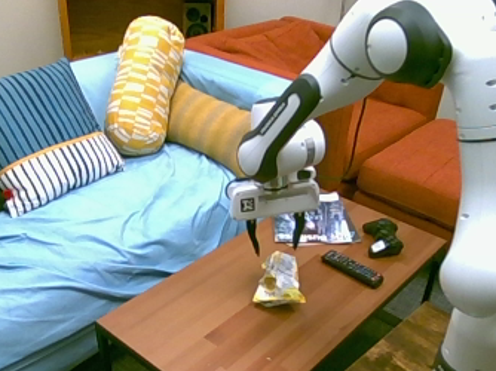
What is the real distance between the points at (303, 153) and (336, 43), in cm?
24.6
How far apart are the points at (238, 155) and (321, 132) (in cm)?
16.5
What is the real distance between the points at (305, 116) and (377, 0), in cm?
20.8
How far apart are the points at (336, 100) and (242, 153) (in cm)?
21.5
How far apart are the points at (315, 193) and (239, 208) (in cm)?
16.7
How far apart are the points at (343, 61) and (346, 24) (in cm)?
5.3
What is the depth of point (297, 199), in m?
1.28
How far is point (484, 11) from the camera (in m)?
0.75
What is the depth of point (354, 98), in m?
0.95
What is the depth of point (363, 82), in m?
0.91
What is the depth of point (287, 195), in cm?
127.1
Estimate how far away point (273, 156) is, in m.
1.05
